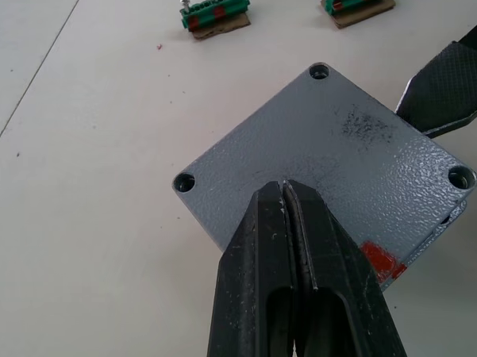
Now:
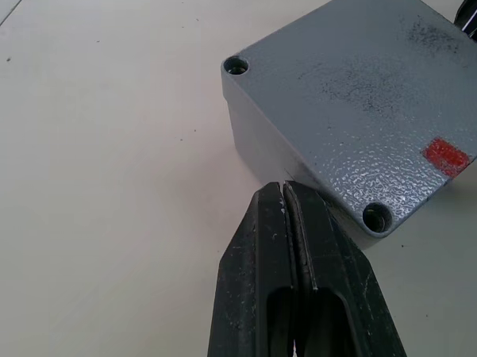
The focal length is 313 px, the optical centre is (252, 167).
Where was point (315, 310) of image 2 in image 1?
on the gripper
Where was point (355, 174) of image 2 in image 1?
hidden
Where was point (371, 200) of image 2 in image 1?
hidden
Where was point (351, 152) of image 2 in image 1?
hidden
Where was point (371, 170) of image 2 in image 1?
hidden
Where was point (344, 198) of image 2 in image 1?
hidden
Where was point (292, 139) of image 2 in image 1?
hidden
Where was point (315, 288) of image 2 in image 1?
on the gripper
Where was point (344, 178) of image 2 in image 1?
hidden
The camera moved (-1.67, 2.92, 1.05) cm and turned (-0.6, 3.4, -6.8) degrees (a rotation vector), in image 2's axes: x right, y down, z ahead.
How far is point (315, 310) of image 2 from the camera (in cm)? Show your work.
In image 1: it moves with the camera, so can't triangulate
Estimated depth ≈ 5.6 cm
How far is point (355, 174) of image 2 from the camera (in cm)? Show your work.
In image 1: hidden, so can't triangulate
Estimated depth ≈ 8.3 cm
